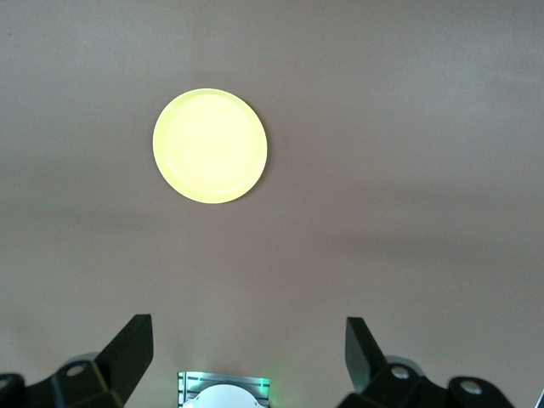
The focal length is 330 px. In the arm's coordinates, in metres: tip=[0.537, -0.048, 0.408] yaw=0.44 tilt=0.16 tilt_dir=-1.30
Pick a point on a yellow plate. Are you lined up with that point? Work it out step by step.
Yellow plate: at (211, 146)
Going straight down, the gripper lands at: (271, 173)
Gap right in the image ≈ -0.100 m
Gap up in the image ≈ 0.047 m
Image right, in the arm's axes = (cos(yaw), sin(yaw)) = (cos(0.44), sin(0.44)) = (0.905, 0.426)
Image up, in the arm's axes = (-sin(yaw), cos(yaw)) = (-0.426, 0.905)
Move = gap right × image right + gap up × image up = -0.100 × (0.905, 0.426) + 0.047 × (-0.426, 0.905) = (-0.111, 0.000) m
New position = tip + move = (0.537, -0.048) + (-0.111, 0.000) = (0.426, -0.048) m
Distance to move = √((-0.111)² + 0.000²) = 0.111 m
Lined up (within 0.02 m)? 0.111 ≥ 0.02, so no
